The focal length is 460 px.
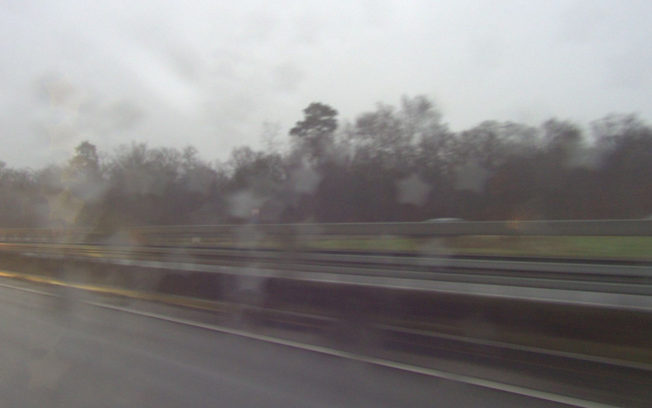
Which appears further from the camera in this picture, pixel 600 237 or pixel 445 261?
pixel 445 261

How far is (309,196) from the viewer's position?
195ft

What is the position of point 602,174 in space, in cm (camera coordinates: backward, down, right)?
(-576, -33, 318)

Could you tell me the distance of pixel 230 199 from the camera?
53.7 metres

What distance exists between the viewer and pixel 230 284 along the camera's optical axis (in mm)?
8753

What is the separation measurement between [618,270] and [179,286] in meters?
7.24

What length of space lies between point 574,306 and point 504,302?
0.79 m

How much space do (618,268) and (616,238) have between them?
38 centimetres

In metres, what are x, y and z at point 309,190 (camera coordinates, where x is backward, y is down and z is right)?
(-60.05, -1.65, -2.27)

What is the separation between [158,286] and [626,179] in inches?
314

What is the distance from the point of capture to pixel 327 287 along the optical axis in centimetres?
881

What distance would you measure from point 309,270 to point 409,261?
5.88ft

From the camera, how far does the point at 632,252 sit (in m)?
5.74

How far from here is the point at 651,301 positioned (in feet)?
18.7

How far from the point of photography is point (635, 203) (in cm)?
564

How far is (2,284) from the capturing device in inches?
459

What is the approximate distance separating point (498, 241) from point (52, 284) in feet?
35.9

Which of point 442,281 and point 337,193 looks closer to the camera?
point 442,281

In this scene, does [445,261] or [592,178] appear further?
[445,261]

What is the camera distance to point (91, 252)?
12.3 meters

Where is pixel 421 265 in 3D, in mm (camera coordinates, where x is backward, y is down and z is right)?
(-6834, 856, 1355)

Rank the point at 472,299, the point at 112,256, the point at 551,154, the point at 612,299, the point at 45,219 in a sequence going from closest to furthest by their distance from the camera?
the point at 612,299 → the point at 551,154 → the point at 472,299 → the point at 112,256 → the point at 45,219

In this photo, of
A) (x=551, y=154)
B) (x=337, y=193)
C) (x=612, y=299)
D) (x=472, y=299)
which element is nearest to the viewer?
(x=612, y=299)
